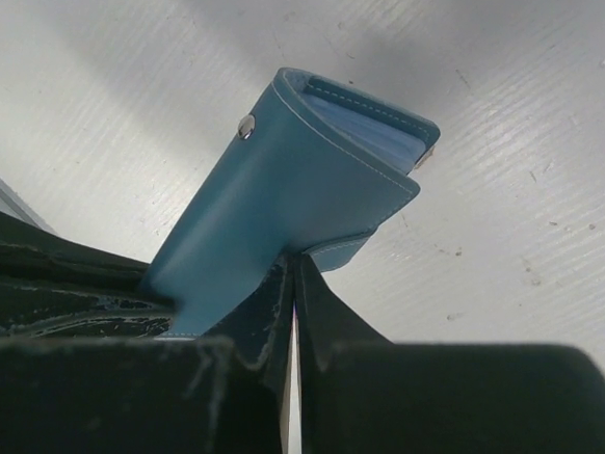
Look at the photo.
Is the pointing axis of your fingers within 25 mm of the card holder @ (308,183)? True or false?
false
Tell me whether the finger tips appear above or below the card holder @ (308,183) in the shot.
below
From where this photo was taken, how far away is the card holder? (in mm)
124 mm
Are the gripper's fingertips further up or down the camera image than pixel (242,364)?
up
